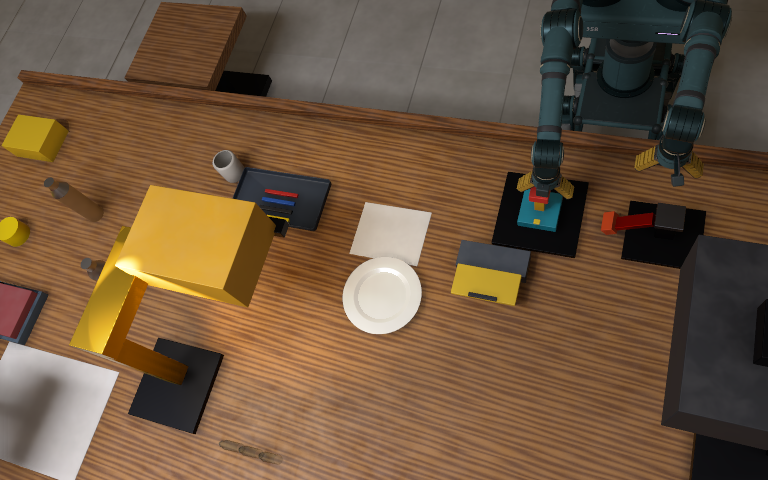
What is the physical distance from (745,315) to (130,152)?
2033 mm

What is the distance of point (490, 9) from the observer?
322.4 cm

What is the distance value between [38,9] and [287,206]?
9.755 ft

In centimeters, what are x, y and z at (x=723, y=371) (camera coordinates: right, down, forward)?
(57.6, 22.3, 108.9)

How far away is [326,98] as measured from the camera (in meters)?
3.234

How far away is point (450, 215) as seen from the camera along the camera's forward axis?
196.0 centimetres

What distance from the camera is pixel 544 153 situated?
5.104 feet

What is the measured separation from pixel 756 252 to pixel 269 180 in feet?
4.829

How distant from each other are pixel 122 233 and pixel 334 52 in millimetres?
1999

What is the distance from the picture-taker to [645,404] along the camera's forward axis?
5.350 feet

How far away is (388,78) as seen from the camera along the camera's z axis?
3.196m

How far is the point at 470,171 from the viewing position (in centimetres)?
200.4

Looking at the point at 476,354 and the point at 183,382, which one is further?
the point at 183,382

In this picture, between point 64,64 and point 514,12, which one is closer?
point 514,12

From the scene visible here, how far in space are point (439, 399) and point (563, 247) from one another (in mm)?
553

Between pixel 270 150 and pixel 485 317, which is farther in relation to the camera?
pixel 270 150

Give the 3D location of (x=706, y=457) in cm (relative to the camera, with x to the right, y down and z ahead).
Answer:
(76.7, 51.7, 152.8)

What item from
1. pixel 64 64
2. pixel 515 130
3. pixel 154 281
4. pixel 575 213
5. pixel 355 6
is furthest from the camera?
pixel 64 64

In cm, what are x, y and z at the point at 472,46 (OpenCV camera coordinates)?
(43.5, -95.2, 315.9)

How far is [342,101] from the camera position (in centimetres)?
320.4

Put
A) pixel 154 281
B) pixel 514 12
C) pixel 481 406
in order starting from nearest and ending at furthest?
1. pixel 154 281
2. pixel 481 406
3. pixel 514 12

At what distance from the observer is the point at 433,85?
10.234ft

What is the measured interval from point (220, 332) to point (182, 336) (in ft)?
0.419
